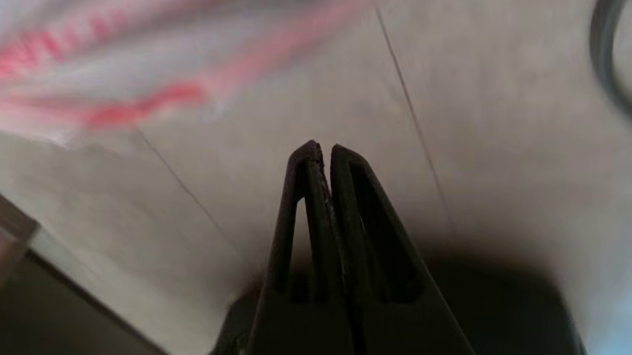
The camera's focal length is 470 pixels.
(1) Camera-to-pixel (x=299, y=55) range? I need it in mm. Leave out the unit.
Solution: 449
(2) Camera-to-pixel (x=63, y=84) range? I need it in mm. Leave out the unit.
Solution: 520
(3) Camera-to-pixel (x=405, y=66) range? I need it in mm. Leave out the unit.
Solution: 441
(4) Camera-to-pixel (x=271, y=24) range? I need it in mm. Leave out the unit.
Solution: 431
